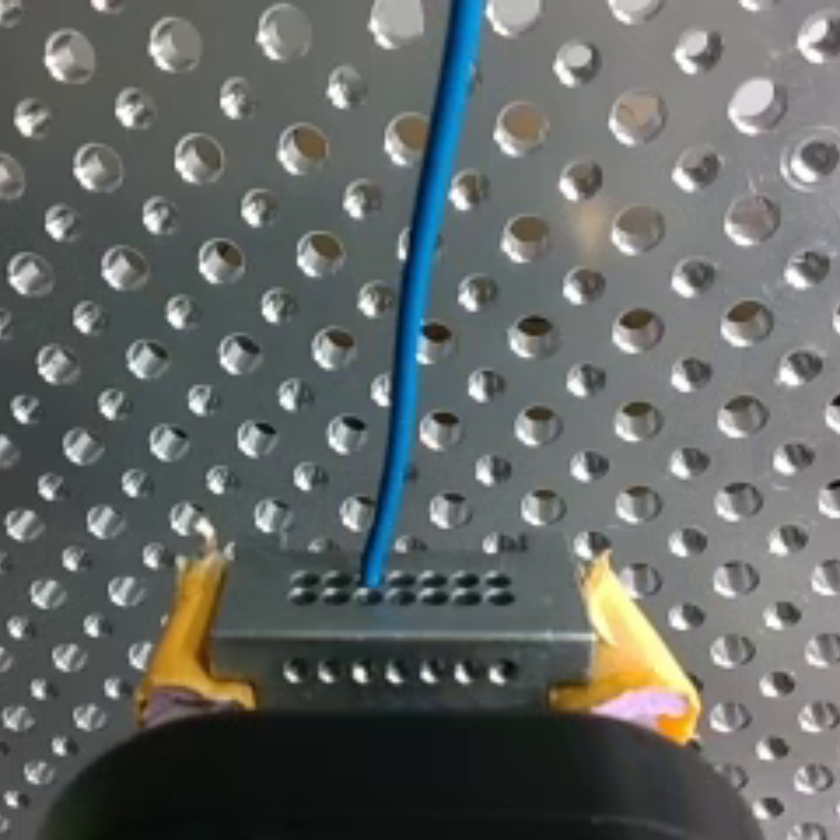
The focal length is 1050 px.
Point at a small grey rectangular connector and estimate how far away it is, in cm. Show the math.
Pixel: (467, 638)
Endpoints: (215, 628), (593, 635)
Size in the image = √((593 − 215)² + (635 − 628)²) = 378 px
Physical size ≈ 4.1 cm
Depth = focal length × physical size / size in the image = 1050 × 4.1 / 378 = 11.4 cm
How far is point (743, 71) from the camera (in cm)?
18.0
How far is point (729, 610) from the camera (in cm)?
23.5
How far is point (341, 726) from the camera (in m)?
0.082
